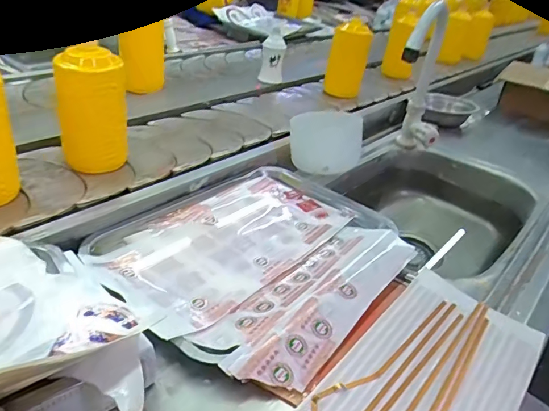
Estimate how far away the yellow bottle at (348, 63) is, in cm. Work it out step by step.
Edges: (357, 17), (338, 98)
Actual span: about 21.0 cm
Span in the image = sqrt((357 - 338)^2 + (98 - 17)^2) = 83 px
Focal length: about 450 px
Depth = focal length * actual span / span in the image = 450 * 21.0 / 83 = 113.9 cm
